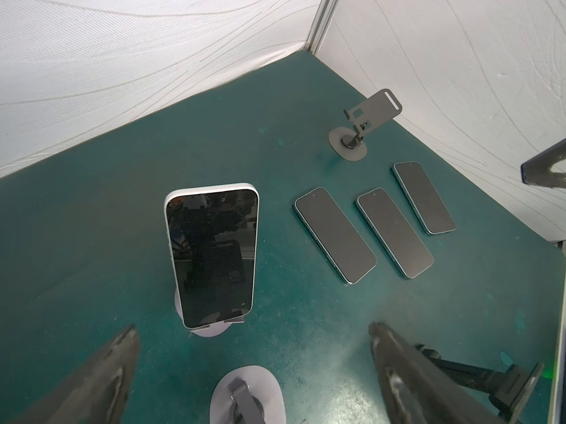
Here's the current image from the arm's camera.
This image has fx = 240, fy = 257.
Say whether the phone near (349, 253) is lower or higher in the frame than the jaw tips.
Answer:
higher
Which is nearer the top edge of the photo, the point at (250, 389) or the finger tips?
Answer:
the finger tips
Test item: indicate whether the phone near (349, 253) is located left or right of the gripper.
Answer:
right
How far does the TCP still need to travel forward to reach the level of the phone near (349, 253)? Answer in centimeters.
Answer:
23.4
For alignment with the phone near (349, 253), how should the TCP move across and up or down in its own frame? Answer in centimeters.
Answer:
right 14.6; down 14.2
